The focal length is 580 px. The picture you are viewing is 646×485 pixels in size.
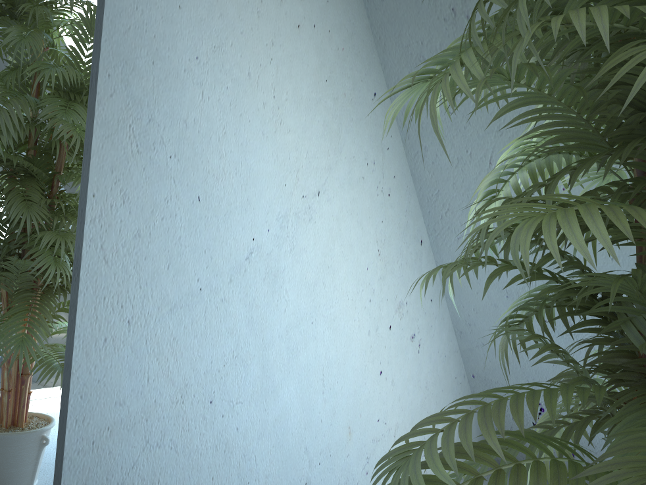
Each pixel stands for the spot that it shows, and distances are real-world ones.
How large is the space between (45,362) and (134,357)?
0.19 meters

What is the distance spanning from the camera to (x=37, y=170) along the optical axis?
3.78 ft

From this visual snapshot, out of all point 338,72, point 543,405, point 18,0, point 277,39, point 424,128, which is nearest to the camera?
point 18,0

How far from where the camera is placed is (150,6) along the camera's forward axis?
51.6 inches

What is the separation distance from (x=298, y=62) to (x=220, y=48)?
0.29 metres

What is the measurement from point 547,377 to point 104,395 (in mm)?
1797

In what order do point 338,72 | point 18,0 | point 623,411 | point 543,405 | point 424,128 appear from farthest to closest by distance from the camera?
point 543,405, point 424,128, point 338,72, point 18,0, point 623,411

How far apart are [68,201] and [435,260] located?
1.54 metres

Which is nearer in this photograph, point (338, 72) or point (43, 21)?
point (43, 21)

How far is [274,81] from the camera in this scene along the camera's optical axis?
5.33ft

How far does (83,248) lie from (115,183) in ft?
0.51

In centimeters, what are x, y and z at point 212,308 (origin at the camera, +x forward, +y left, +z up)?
(149, 28, -17)

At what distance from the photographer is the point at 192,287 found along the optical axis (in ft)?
4.72

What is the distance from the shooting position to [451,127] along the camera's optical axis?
1997mm

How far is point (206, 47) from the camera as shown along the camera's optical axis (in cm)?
144

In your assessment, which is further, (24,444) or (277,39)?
(277,39)

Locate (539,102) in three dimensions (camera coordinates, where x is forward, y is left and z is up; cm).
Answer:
(86, -32, 21)

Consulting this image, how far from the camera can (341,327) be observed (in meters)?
1.91

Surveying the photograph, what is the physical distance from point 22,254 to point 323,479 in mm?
1196

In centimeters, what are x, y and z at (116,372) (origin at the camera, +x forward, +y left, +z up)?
(129, 45, -29)

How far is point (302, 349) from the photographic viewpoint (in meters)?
1.77

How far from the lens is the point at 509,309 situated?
3.78 ft

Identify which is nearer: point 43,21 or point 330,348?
point 43,21
